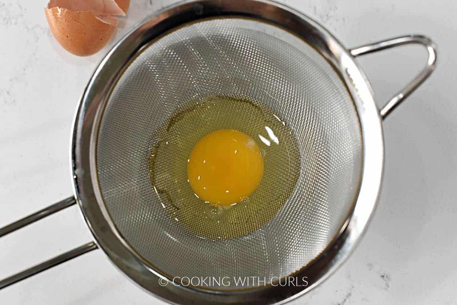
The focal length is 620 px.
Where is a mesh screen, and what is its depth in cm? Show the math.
Position in the image: (244, 78)
Edges: (100, 127), (359, 164)
Apparent span = √((359 - 100)² + (164 - 127)²) = 262 px
Actual span ≈ 15.5 cm
Distance from the camera = focal length · actual span / apparent span = 620 · 15.5 / 262 = 36.7 cm
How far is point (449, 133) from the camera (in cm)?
37.8
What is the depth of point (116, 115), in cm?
35.5
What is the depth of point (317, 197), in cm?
37.2
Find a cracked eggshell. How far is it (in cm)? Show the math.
Position in the image: (80, 29)
Edges: (48, 22), (110, 37)
Apparent span = √((110 - 48)² + (37 - 22)²) = 64 px
Actual span ≈ 3.6 cm
Distance from the camera = focal length · actual span / apparent span = 620 · 3.6 / 64 = 34.9 cm
